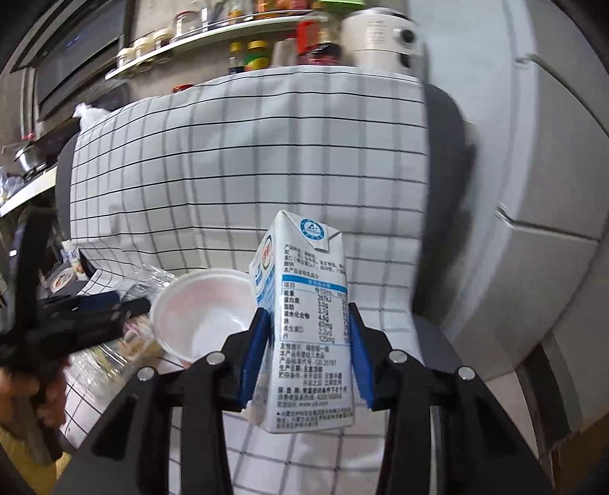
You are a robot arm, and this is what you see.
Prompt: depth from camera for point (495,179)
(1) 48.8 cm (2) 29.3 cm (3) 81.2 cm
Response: (2) 29.3 cm

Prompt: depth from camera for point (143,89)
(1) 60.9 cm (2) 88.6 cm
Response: (1) 60.9 cm

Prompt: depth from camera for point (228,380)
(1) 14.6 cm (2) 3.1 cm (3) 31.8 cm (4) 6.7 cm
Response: (4) 6.7 cm

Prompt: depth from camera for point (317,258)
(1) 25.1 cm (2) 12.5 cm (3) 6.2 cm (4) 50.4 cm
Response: (2) 12.5 cm

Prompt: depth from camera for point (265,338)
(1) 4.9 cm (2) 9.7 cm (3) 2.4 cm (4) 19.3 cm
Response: (2) 9.7 cm

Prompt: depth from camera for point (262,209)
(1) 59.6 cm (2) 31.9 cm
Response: (2) 31.9 cm

